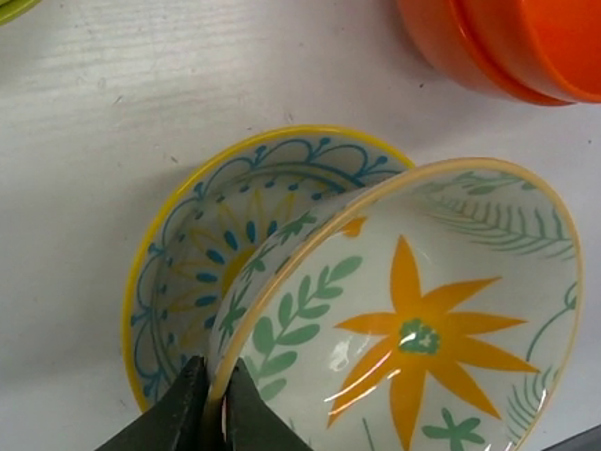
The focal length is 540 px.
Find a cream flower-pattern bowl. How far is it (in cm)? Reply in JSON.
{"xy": [400, 322], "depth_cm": 18.3}
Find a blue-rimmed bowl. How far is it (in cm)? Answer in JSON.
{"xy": [258, 184], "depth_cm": 18.7}
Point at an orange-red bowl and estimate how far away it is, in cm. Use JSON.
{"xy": [581, 35], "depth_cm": 19.5}
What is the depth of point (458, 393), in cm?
17.9
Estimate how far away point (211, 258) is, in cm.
19.8
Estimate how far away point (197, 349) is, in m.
0.200
